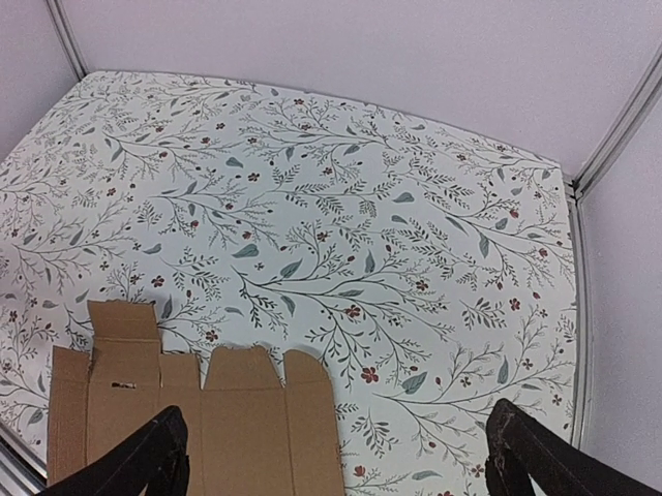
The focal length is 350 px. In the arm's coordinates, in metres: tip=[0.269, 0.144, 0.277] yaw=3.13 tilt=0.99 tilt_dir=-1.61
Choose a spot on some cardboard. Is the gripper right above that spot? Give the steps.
Cardboard: pixel (263, 438)
Going straight down, the gripper lands at: (327, 438)
Offset right in the picture ≈ -0.065 m
Offset up in the picture ≈ -0.001 m
Picture right, in the arm's axes = (cos(yaw), sin(yaw)) = (cos(3.13), sin(3.13)) = (-1.000, 0.012)
Picture up, in the arm's axes = (-sin(yaw), cos(yaw)) = (-0.012, -1.000)
Move = offset right · picture right + offset up · picture up = -0.065 · (-1.000, 0.012) + (-0.001) · (-0.012, -1.000) = (0.065, 0.000) m
Target = tip + move = (0.269, 0.144) + (0.065, 0.000) = (0.334, 0.144) m
Length of the move = √(0.065² + 0.000²) = 0.065 m
Lined up (within 0.02 m)? 0.065 ≥ 0.02, so no
